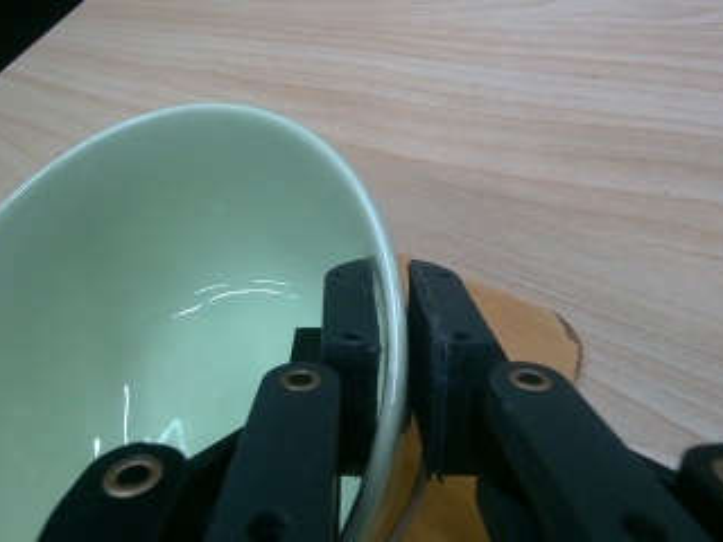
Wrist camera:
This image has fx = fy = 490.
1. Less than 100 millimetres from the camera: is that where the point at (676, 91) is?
No.
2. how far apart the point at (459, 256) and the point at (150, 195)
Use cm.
Around 10.4 centimetres.
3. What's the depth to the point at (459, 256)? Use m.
Depth: 0.163 metres.
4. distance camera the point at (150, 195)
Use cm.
Depth: 15.8 centimetres.
